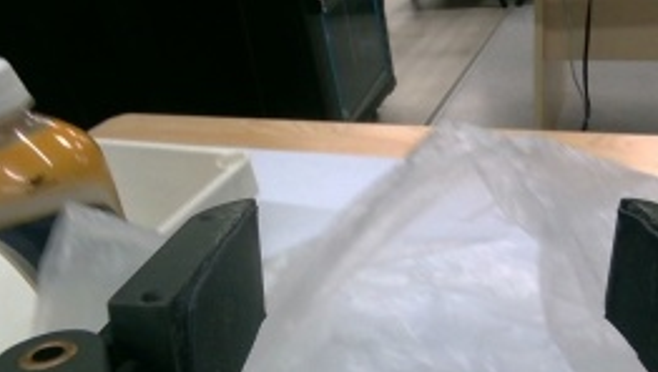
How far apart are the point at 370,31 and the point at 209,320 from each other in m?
1.98

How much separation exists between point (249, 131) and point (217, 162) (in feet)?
0.88

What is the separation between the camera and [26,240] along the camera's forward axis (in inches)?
9.73

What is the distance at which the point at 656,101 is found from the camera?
1.82 meters

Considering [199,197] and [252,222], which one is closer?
[252,222]

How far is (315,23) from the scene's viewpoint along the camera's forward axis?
157.9 cm

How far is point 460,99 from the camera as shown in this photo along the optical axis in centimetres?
214.9

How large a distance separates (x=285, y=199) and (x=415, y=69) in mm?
2218

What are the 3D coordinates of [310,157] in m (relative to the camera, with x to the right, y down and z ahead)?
(-0.014, -0.025, 0.484)

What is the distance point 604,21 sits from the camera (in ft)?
4.31

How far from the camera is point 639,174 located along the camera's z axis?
1.181 ft

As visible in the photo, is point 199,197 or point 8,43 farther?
point 8,43

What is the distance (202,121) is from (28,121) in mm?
416

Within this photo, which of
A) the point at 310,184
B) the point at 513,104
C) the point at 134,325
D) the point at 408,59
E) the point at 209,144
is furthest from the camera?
the point at 408,59

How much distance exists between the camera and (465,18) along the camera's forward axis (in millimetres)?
3063

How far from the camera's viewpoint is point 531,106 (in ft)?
6.48

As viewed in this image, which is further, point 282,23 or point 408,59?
point 408,59

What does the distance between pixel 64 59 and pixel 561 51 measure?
1.25 meters

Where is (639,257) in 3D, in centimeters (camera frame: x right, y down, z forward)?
(5.2, 1.2, 8.4)

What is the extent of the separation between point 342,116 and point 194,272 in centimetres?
174.8

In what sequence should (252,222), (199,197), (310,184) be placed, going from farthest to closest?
(310,184) > (199,197) > (252,222)

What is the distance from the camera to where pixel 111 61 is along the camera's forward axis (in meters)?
1.53

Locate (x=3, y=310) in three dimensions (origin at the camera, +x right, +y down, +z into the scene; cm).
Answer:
(-21.5, 8.4, 39.3)
